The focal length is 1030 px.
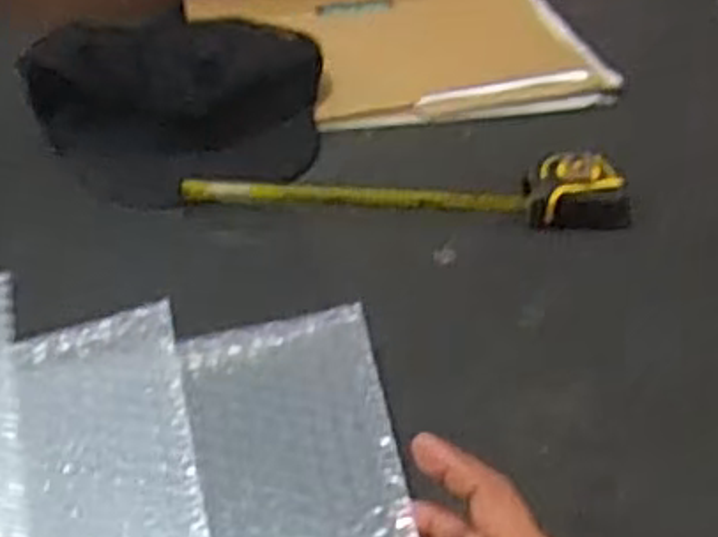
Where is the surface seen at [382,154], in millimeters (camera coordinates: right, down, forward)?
(17, -81, 734)

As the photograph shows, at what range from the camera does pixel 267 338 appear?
54.2 centimetres

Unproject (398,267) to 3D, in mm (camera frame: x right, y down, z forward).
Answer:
(24, 0, 626)

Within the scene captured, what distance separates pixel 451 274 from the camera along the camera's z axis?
0.63 m

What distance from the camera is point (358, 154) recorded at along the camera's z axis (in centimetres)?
73.6

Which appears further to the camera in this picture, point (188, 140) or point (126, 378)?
point (188, 140)

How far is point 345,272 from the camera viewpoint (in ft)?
2.02

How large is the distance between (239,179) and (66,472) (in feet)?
0.90

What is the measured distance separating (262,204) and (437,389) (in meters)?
0.18

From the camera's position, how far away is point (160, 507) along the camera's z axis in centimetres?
43.8

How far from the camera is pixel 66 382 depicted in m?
0.49

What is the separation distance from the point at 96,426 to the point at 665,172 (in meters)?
0.41

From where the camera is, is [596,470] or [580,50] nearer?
[596,470]

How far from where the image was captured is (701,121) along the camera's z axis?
0.72 m

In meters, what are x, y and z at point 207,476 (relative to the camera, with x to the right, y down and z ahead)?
(-0.069, 0.095, 0.464)

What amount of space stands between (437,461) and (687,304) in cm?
24.7

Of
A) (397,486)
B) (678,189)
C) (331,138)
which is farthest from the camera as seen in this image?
(331,138)

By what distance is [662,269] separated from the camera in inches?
24.39

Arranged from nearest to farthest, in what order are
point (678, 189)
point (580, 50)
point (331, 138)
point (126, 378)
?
point (126, 378), point (678, 189), point (331, 138), point (580, 50)

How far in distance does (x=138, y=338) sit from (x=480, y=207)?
251mm

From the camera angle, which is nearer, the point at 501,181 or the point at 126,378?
the point at 126,378

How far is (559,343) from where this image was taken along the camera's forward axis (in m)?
0.58

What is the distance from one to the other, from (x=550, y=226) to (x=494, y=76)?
0.20 m
